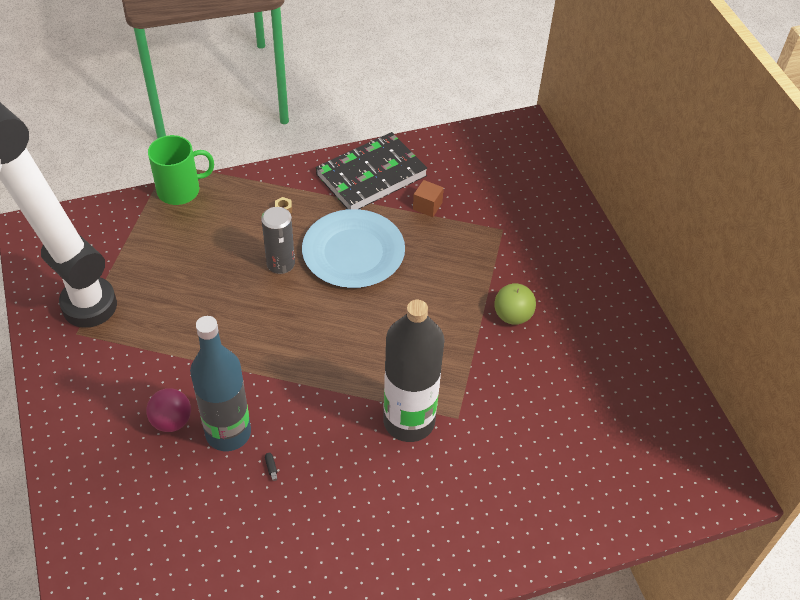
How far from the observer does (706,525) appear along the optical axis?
161.2 cm

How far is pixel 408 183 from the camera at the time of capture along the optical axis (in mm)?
2046

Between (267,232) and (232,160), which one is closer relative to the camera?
(267,232)

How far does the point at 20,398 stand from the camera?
171.6cm

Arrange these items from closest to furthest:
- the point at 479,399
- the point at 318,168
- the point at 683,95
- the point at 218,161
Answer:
the point at 683,95 → the point at 479,399 → the point at 318,168 → the point at 218,161

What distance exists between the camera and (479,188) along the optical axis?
2.048 m

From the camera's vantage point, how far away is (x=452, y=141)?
83.80 inches

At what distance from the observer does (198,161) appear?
3.074 metres

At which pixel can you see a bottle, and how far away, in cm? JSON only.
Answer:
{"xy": [412, 374], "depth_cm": 152.7}

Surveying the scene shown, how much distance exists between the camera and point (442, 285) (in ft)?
6.209

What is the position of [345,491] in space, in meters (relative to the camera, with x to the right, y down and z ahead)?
(-0.087, 0.307, 1.629)

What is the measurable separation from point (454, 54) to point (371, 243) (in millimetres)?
1656

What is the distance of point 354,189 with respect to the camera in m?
2.005

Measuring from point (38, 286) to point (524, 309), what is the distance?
88.5cm

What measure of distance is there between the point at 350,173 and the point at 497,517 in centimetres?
77.3

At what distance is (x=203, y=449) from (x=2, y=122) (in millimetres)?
601

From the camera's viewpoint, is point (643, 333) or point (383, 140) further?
point (383, 140)

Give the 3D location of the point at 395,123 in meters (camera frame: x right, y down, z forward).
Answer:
(-0.014, -0.556, 3.203)
